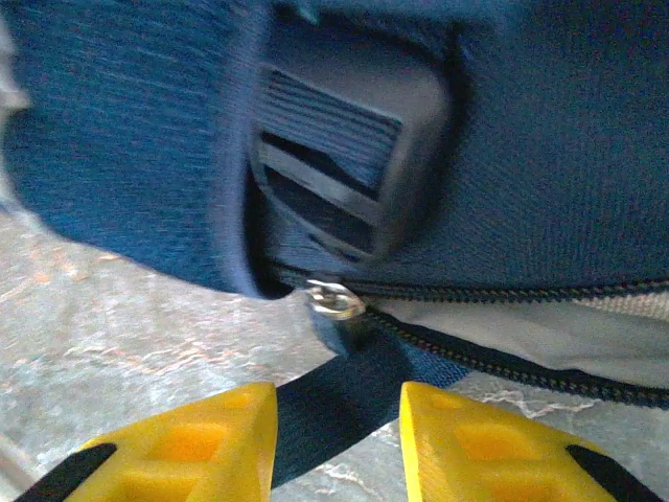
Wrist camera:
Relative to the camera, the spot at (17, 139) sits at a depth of 0.10 m.
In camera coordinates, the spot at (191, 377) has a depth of 0.16 m.
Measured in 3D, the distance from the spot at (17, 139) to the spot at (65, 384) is 0.14 m.
